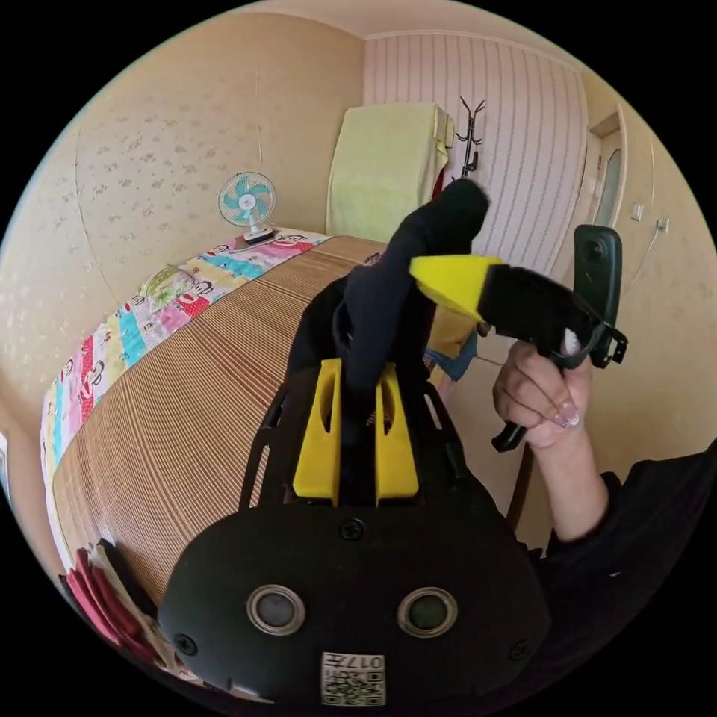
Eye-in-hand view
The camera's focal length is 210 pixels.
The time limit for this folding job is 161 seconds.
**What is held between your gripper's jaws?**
A piece of dark fabric.

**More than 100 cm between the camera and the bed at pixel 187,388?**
No

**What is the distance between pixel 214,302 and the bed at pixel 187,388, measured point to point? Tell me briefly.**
40.9 cm

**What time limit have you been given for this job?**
The time limit is 161 seconds.

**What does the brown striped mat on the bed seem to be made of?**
It seems to be made of thin strips of bamboo or a similar woven material.

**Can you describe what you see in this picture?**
A bedroom with a large bed covered by a brown striped mat, a small fan near the wall and a coat stand in the corner, while a gripper holds dark cloth and a person's hand holds another yellow-tipped gripper.

